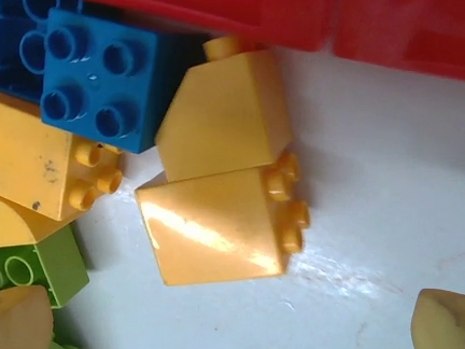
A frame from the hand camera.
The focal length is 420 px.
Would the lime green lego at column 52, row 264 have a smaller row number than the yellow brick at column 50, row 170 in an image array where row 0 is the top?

no

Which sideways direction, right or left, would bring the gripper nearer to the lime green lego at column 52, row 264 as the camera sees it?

left

